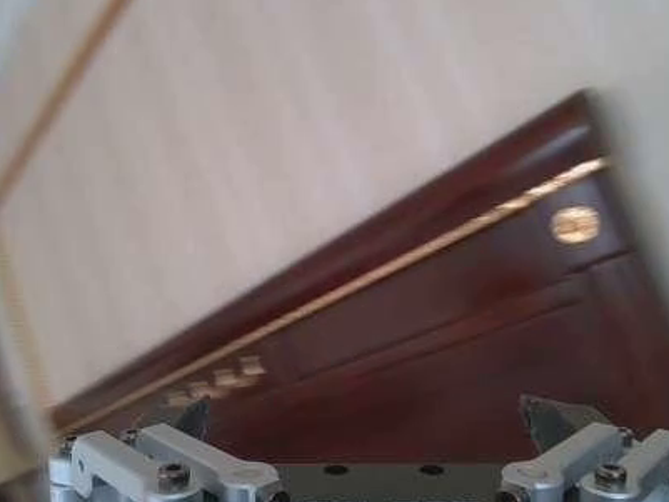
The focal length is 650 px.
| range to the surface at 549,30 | 0.82 meters |
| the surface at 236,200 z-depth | 1.32 meters |
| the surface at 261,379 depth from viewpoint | 1.28 meters |
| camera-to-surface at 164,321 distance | 1.59 meters |
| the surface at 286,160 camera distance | 1.19 meters |
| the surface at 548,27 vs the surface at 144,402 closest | The surface at 548,27 |
